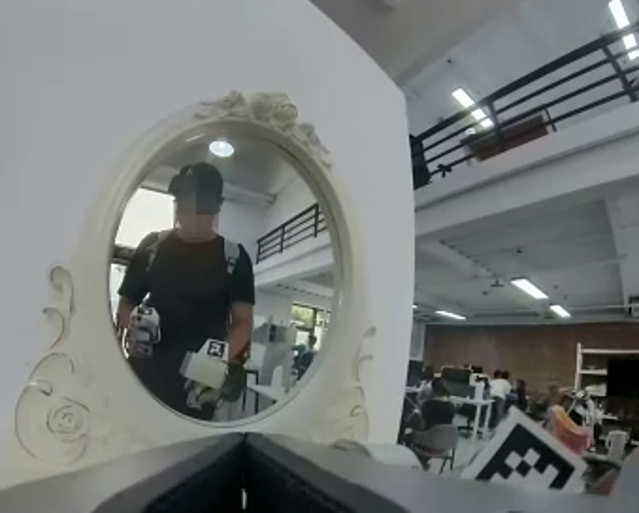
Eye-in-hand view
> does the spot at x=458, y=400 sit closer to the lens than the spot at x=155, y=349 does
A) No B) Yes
A
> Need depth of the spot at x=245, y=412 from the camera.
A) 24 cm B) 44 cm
B
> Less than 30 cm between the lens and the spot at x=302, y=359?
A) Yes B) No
B
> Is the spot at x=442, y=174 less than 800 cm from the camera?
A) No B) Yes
B
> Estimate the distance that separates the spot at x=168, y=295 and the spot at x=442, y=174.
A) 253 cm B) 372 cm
B
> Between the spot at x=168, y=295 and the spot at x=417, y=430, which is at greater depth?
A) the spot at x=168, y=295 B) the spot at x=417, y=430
B
